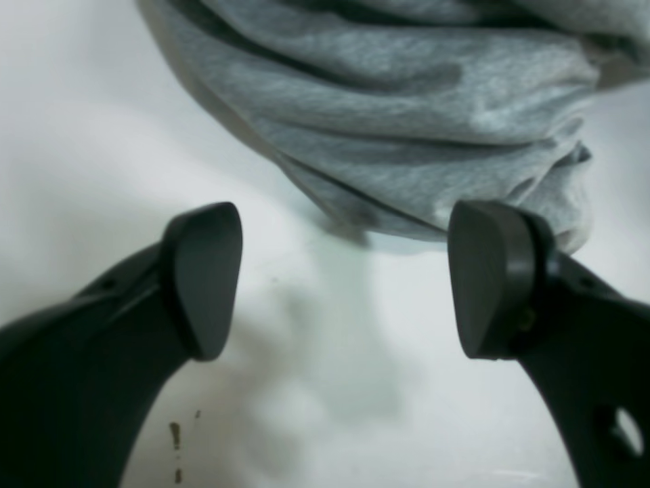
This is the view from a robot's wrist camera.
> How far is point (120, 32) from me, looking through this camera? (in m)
0.23 metres
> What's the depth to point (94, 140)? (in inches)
8 inches
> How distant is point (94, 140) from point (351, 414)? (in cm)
19 centimetres
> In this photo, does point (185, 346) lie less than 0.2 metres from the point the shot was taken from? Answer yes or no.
Yes
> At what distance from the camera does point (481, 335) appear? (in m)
0.08 metres
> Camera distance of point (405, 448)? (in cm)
15 centimetres
